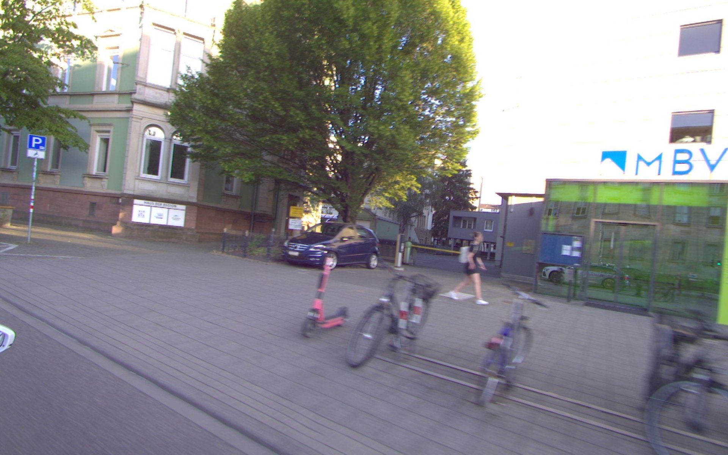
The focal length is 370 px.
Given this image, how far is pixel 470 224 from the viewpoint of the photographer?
187ft

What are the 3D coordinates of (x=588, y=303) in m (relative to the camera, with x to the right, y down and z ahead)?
(6.99, 1.97, 11.72)

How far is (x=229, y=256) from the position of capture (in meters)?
13.5

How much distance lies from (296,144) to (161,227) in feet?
23.6

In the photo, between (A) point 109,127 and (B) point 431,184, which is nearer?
(A) point 109,127

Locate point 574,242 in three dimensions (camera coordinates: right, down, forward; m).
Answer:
(6.70, 0.13, 12.02)

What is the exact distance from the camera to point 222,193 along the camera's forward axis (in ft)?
66.2

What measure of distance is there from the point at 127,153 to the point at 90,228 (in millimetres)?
3845

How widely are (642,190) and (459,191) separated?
54916mm

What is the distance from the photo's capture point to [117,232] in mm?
15727

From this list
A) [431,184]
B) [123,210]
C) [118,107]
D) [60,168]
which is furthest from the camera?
[431,184]

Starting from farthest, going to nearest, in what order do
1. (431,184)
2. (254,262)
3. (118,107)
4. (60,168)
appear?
1. (431,184)
2. (60,168)
3. (118,107)
4. (254,262)

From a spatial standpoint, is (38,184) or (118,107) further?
(38,184)

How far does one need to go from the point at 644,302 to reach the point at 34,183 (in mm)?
28170

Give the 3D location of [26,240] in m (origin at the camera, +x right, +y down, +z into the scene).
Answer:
(-11.19, 0.10, 12.33)

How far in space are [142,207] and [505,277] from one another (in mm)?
16734

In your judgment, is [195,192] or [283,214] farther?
[283,214]

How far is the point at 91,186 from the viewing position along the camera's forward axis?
1809 cm

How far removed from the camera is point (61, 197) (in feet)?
61.1

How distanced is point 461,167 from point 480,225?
3458 cm

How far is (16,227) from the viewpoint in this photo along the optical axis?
16.2 m

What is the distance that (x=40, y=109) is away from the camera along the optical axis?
16.1 metres

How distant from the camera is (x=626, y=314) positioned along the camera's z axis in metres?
9.93
